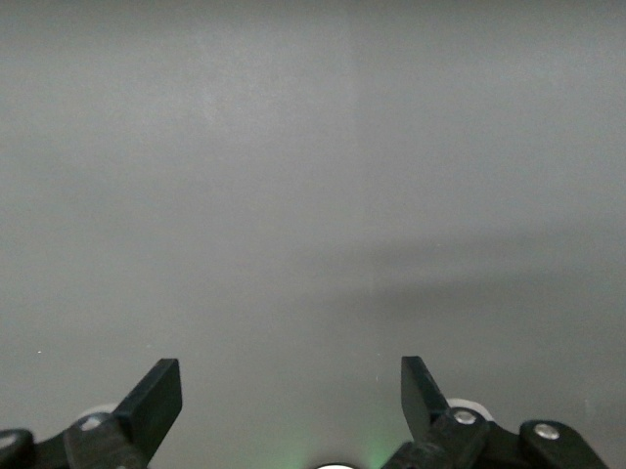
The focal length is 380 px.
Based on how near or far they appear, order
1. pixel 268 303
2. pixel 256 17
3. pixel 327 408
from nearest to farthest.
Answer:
pixel 256 17 → pixel 268 303 → pixel 327 408

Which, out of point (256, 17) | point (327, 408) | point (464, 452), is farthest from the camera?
point (327, 408)

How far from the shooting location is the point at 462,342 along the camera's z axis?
0.630 metres

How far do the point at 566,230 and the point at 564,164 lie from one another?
10.2cm

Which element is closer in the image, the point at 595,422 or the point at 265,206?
the point at 265,206

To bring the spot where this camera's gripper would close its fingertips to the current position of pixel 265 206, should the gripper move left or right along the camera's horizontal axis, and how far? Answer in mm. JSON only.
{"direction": "left", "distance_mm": 67}

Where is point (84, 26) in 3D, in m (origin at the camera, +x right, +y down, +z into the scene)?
(-0.328, -0.301, 0.532)

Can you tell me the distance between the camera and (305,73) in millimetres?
543

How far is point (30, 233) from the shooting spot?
23.51 inches

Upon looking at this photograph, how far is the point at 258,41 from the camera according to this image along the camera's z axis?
0.534 m

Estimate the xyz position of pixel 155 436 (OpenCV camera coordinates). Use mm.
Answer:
(-55, 67, 128)

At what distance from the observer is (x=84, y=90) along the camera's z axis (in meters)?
0.551

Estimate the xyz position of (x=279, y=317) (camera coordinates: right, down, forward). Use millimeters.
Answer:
(-60, 129, 623)

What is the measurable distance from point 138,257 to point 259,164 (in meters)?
0.247

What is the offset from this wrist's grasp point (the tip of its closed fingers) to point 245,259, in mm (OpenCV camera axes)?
(-101, -29, 439)

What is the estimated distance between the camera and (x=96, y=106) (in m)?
0.556

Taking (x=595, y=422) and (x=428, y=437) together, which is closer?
(x=428, y=437)

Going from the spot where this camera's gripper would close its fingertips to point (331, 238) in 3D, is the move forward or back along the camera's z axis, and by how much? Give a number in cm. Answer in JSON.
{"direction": "forward", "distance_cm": 43.0}

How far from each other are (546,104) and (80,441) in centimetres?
65.0

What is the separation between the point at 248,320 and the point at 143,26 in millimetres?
466

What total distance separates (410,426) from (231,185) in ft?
1.626

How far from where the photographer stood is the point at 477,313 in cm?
61.9

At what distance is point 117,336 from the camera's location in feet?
2.080

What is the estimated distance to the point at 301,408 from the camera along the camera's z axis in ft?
2.166

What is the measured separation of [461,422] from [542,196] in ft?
1.892

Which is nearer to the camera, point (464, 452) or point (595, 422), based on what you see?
point (464, 452)

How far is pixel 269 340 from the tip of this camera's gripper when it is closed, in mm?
485
